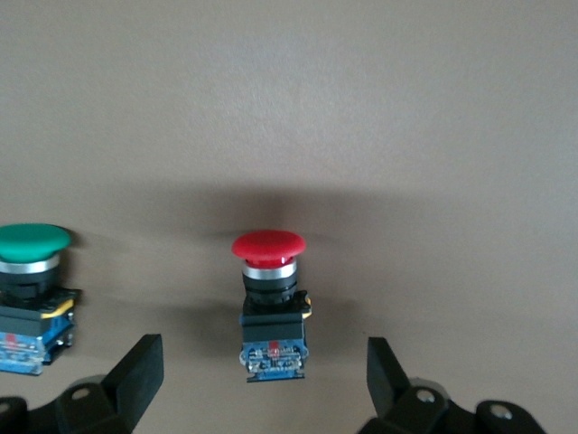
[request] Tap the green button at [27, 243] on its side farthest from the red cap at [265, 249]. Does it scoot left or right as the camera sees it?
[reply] right
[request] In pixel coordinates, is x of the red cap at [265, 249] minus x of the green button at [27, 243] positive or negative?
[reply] positive
